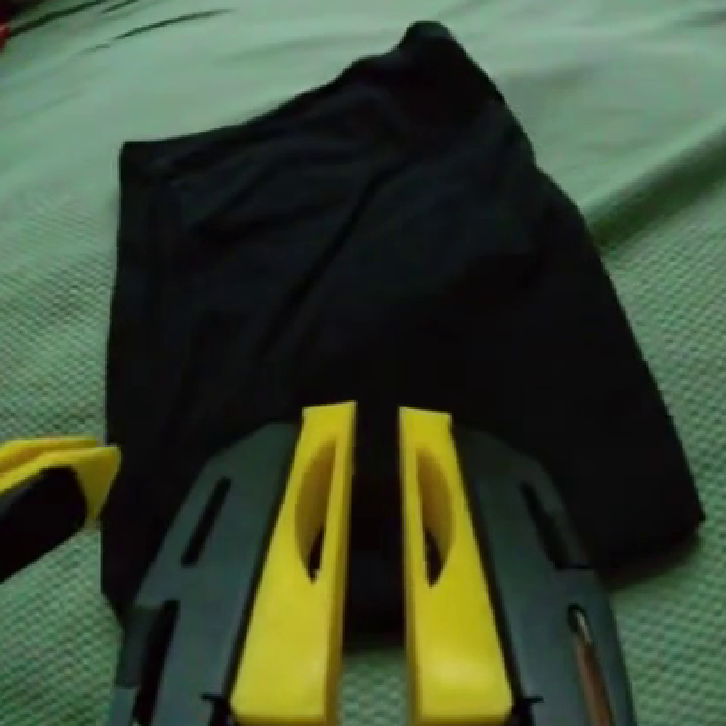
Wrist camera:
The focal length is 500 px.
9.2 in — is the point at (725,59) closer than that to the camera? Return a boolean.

false

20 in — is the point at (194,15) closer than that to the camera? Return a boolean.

false

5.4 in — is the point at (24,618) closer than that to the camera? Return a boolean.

false

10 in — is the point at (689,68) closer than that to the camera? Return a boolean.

false

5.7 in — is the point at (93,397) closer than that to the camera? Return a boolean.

false

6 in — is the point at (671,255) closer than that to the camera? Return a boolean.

false

